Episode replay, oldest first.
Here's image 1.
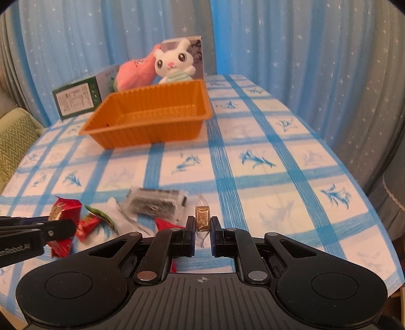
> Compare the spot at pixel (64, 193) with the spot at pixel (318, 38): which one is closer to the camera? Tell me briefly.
It looks like the spot at pixel (64, 193) is nearer.
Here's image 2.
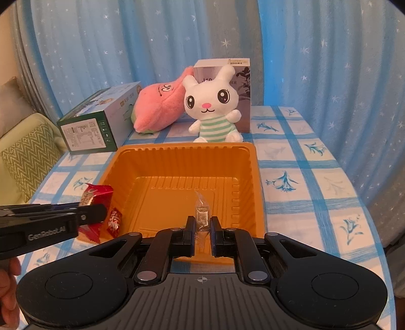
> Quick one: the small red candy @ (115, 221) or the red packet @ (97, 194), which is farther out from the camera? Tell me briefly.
The small red candy is the farther one.
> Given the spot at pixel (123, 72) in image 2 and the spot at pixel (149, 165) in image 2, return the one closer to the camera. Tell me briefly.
Looks like the spot at pixel (149, 165) in image 2.
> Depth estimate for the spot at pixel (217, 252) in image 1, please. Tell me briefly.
The camera is 9.2 cm from the spot at pixel (217, 252) in image 1.
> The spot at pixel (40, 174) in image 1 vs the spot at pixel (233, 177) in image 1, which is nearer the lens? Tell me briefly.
The spot at pixel (233, 177) in image 1 is nearer.
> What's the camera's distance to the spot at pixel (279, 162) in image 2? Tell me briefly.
Approximately 38.8 cm.
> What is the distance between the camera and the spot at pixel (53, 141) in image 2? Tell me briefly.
I'd estimate 97.1 cm.
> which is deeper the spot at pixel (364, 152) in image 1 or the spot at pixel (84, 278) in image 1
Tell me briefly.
It's the spot at pixel (364, 152) in image 1.
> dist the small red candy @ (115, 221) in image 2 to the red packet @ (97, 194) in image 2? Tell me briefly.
12.7 cm
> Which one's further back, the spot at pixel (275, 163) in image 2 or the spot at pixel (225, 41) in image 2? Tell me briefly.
The spot at pixel (225, 41) in image 2 lies farther out.
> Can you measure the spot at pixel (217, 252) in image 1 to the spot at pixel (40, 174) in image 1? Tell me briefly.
Approximately 47.7 cm.
